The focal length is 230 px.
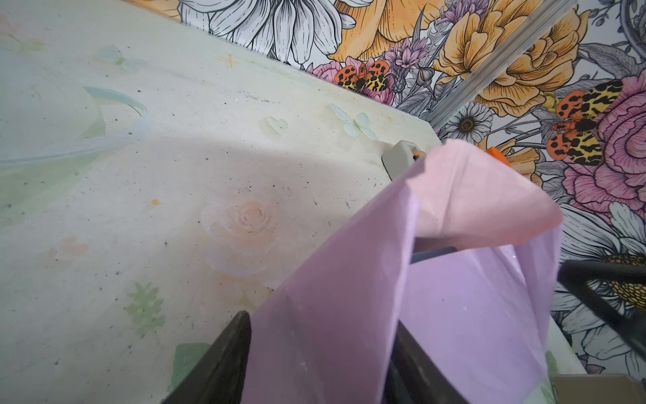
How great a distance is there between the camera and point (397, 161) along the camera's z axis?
40.9 centimetres

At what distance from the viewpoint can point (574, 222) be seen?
474mm

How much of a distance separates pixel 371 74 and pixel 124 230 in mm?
569

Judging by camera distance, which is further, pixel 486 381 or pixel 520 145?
pixel 520 145

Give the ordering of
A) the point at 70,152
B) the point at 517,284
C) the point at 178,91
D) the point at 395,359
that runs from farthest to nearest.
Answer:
1. the point at 178,91
2. the point at 70,152
3. the point at 517,284
4. the point at 395,359

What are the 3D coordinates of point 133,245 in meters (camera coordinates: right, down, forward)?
(-0.145, 0.038, 0.181)

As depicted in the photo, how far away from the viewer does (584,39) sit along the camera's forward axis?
47.8cm

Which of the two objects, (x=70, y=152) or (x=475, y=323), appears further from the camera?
(x=70, y=152)

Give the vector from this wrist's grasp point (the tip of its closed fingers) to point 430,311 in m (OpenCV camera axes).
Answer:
(0.060, 0.005, 0.021)

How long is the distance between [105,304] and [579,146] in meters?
0.79

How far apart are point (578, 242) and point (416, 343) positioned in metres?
0.65

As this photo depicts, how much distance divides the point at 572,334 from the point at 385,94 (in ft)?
2.10

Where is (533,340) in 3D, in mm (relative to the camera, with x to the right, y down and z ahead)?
(123, 77, 127)

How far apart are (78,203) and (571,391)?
0.61 meters

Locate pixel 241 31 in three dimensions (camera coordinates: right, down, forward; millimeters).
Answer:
(-138, -285, 426)

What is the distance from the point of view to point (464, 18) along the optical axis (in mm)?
503

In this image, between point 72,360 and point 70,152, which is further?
point 70,152

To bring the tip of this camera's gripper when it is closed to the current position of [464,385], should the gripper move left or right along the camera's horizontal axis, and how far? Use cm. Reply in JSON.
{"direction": "right", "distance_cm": 7.1}

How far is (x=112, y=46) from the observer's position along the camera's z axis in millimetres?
274

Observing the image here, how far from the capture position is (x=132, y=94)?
0.25 meters

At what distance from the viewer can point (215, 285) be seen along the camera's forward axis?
19.3 centimetres

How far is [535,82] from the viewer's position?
21.37 inches

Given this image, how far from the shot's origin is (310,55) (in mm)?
491

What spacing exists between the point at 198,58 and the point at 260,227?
267mm

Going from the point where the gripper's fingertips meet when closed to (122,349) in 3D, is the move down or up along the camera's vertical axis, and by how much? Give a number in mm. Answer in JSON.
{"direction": "down", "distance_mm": 45}

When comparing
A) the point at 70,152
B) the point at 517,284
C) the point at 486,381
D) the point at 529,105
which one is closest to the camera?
the point at 486,381

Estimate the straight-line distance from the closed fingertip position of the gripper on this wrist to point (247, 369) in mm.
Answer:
37
